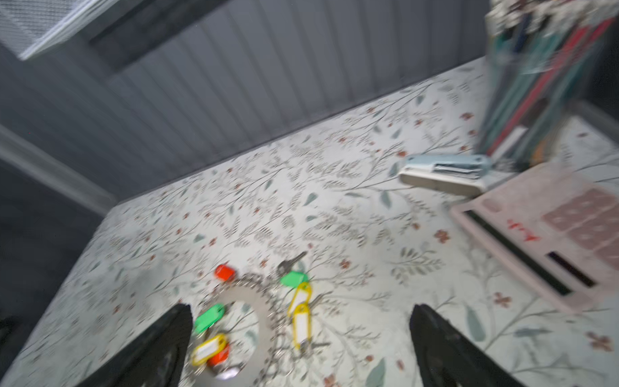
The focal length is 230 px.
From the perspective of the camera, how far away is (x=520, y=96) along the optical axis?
23.8cm

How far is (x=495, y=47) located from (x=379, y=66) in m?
0.28

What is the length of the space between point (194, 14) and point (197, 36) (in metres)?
0.03

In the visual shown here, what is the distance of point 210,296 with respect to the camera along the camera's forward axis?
0.38 m

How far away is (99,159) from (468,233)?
916mm

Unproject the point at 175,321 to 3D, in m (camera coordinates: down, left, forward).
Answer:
(0.045, 0.050, 0.084)

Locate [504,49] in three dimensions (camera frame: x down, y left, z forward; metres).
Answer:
(-0.130, -0.188, 0.221)

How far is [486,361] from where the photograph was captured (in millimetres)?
66

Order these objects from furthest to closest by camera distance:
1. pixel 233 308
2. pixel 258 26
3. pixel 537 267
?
pixel 258 26 → pixel 233 308 → pixel 537 267

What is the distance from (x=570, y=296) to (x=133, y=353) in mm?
299

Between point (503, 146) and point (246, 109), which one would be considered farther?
point (246, 109)

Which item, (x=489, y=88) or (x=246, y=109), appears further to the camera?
(x=246, y=109)

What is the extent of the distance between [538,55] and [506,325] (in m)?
0.23

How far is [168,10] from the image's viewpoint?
0.40 metres

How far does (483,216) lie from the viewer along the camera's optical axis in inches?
10.28

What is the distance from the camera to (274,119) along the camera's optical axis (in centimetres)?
57.1

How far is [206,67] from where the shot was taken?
47.4 centimetres

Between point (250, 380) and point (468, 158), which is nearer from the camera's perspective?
point (250, 380)

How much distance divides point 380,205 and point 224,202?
1.133 ft

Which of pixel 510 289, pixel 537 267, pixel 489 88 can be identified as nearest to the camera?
pixel 537 267

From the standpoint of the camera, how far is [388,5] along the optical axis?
1.327 ft

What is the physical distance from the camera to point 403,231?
1.039 ft

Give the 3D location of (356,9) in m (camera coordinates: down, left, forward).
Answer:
(-0.315, -0.085, 0.406)
